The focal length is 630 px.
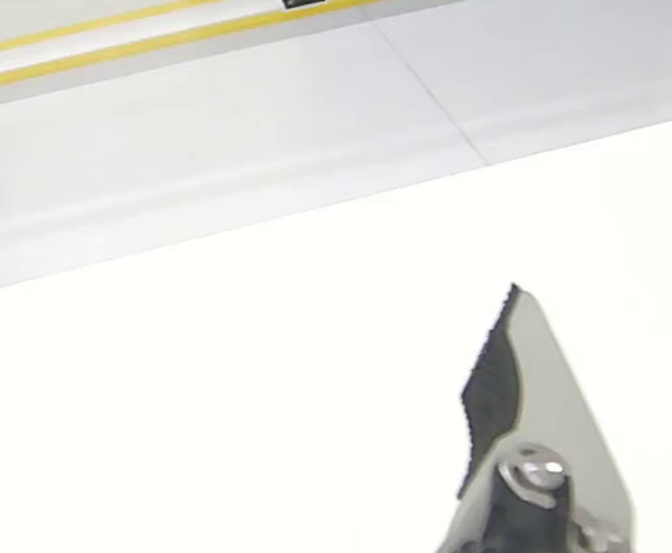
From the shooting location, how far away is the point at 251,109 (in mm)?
1673

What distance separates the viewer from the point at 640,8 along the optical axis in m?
1.915

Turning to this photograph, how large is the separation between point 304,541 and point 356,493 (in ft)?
0.107

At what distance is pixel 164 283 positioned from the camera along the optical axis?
0.388 meters

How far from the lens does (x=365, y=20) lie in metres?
1.955

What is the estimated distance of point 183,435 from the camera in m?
0.310

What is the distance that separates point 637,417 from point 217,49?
182.9 cm

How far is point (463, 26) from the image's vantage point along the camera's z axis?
6.214ft

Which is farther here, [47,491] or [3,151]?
[3,151]

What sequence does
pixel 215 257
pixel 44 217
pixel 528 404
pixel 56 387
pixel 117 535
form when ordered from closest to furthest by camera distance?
pixel 528 404
pixel 117 535
pixel 56 387
pixel 215 257
pixel 44 217

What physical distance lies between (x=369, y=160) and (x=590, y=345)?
1.203 m

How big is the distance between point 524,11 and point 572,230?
5.773 ft

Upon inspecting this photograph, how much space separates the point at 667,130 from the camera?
471 millimetres

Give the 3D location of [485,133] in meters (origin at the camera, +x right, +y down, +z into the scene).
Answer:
(0.348, -0.340, 1.556)

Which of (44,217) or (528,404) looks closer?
(528,404)

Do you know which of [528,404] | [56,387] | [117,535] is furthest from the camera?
[56,387]

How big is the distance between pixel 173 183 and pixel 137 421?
1243mm

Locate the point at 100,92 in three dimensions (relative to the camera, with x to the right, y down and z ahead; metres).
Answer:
(-0.701, -0.558, 1.771)

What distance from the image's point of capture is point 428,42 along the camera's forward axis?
6.066ft

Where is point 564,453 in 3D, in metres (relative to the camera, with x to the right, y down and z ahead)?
(0.034, 0.027, 0.102)

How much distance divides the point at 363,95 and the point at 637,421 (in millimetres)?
1474

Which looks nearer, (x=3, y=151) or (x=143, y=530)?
(x=143, y=530)

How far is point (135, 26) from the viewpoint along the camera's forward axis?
197.1 centimetres
